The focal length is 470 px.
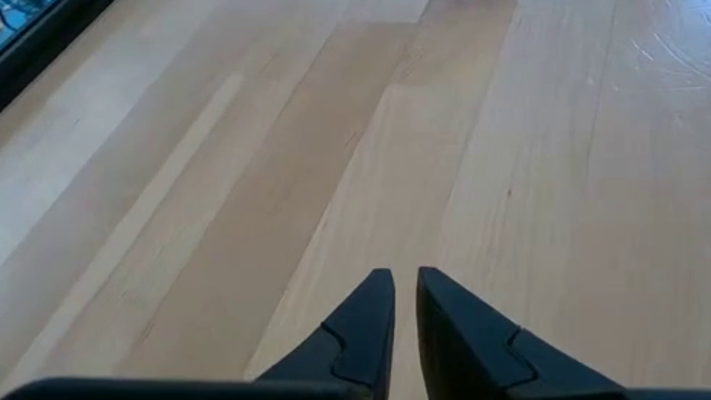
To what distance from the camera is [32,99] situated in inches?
11.73

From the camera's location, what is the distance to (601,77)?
8.12 inches

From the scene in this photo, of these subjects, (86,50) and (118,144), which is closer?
(118,144)

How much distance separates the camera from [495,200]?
181 millimetres

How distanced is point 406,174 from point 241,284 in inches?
3.18

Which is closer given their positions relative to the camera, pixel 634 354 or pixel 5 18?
pixel 634 354

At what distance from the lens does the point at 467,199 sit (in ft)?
0.603

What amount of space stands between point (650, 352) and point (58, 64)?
0.367 m

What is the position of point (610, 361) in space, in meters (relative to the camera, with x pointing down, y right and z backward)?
(0.048, 0.076, -0.139)

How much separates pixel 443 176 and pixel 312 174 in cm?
5.8

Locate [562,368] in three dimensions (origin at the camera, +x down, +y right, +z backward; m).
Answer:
(0.022, 0.027, -0.062)

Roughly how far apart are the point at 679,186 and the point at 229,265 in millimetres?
172

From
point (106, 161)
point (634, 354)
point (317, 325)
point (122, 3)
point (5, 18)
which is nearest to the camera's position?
point (634, 354)

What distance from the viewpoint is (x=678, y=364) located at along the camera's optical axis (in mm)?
135

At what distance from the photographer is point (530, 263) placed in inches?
6.40

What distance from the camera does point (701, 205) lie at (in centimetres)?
16.2

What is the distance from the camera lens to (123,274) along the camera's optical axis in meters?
0.199

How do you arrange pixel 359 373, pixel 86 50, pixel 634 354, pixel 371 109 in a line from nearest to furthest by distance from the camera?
pixel 359 373
pixel 634 354
pixel 371 109
pixel 86 50

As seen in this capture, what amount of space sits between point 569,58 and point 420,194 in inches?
3.93

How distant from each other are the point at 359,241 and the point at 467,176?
5.1 centimetres

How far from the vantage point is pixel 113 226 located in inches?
8.53

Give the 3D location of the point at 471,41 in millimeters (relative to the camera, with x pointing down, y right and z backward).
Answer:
(-80, 59, -239)
